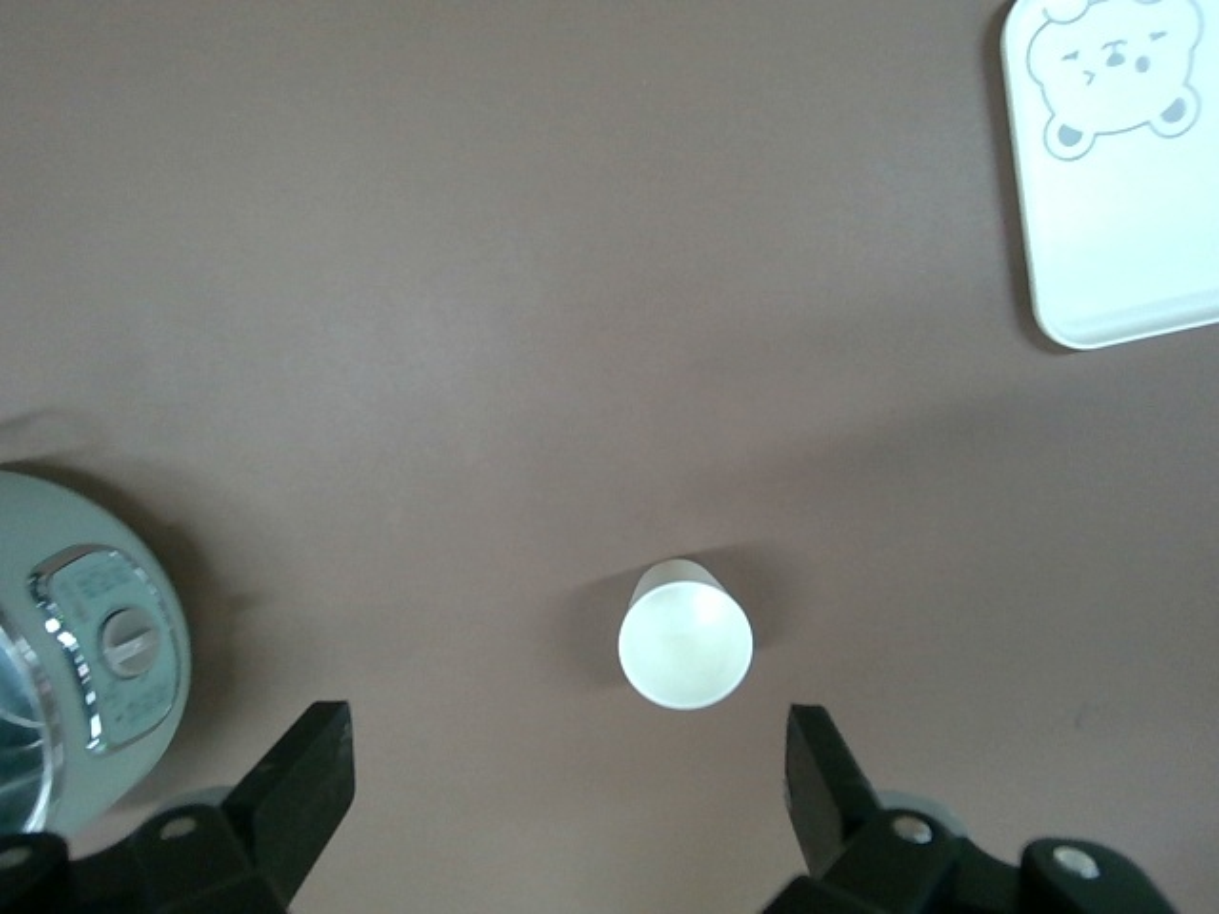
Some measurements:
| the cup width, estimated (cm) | 7.7 |
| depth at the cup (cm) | 42.3 |
